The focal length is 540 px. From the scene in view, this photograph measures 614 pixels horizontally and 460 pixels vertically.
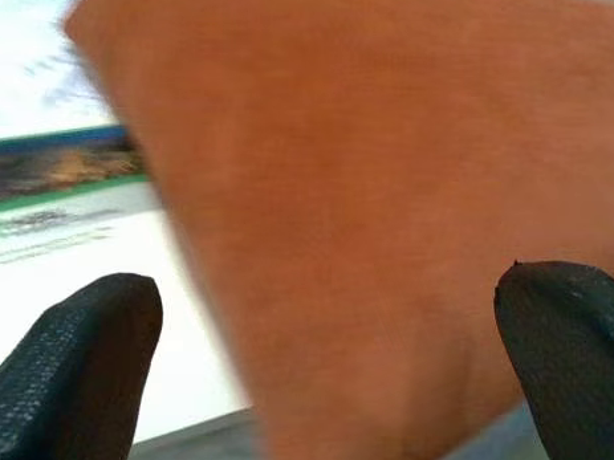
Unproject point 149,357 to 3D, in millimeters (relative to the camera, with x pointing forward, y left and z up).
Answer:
(96, 29, -23)

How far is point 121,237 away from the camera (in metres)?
0.310

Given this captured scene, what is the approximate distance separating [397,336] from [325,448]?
0.042m

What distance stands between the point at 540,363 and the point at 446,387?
0.090 meters

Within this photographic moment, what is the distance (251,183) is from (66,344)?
16.1 cm

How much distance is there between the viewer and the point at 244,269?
0.202 metres

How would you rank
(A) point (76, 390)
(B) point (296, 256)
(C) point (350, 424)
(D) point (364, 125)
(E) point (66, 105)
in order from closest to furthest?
(A) point (76, 390), (C) point (350, 424), (B) point (296, 256), (D) point (364, 125), (E) point (66, 105)

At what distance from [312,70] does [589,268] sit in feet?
0.653

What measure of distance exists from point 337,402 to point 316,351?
1.8cm

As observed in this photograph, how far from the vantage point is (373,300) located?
0.184 m

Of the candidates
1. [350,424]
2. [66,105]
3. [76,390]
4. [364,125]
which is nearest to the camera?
[76,390]

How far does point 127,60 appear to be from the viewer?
33.5cm

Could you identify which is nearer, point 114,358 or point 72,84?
point 114,358

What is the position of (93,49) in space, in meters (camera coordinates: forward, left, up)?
(0.386, 0.154, 0.130)

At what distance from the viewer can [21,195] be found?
34.1cm

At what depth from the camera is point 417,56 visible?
25.9 centimetres

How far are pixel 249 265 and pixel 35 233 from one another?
7.03 inches

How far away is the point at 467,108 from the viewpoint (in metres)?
0.233

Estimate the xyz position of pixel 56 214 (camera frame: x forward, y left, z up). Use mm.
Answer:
(327, 154, 10)

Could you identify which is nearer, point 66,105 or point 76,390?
point 76,390

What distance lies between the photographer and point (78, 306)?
7.6 cm

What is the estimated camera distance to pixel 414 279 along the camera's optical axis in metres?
0.186

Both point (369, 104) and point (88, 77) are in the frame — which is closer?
point (369, 104)
